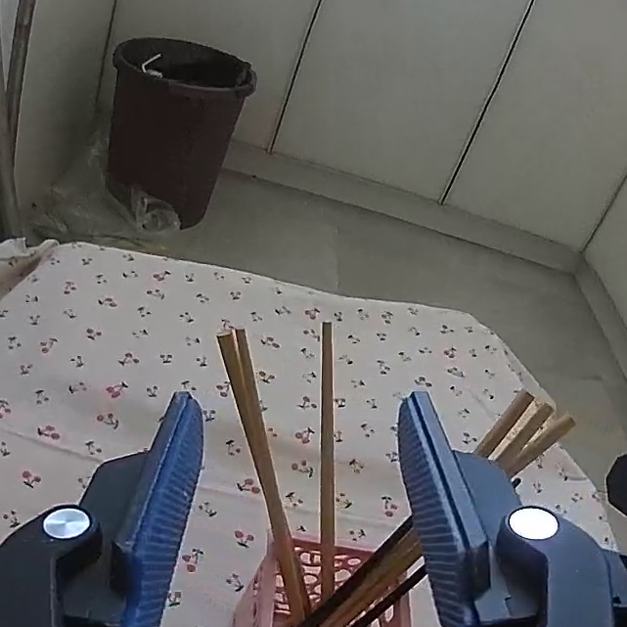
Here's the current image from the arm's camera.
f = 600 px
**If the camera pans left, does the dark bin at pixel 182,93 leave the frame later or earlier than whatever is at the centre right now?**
later

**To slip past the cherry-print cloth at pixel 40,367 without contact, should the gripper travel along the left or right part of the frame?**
right

